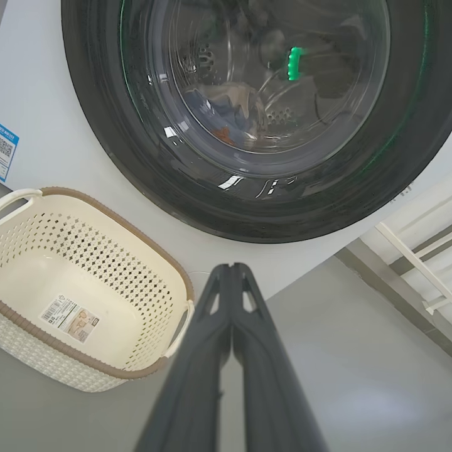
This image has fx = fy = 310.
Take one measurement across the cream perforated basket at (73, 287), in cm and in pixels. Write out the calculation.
Real size ≈ 23.0 cm
Edge pixels: (22, 361), (122, 218)
Size in the image = sqrt((122 - 22)^2 + (361 - 218)^2) = 174 px
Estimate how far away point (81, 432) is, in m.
0.39
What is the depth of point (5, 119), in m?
0.44
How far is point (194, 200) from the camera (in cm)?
43.3
